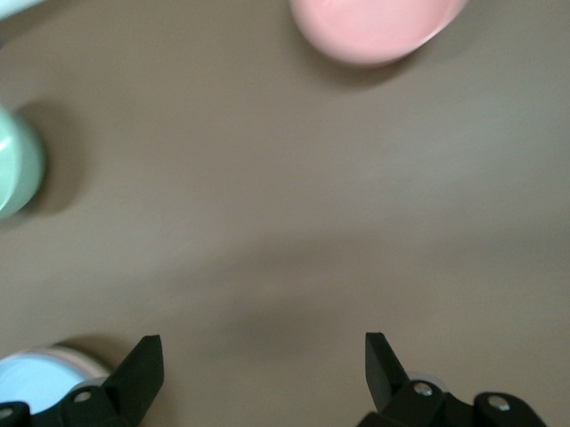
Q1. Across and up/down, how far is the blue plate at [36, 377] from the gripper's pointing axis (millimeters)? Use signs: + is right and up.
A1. -250, -132

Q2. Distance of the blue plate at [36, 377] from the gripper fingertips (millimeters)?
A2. 336

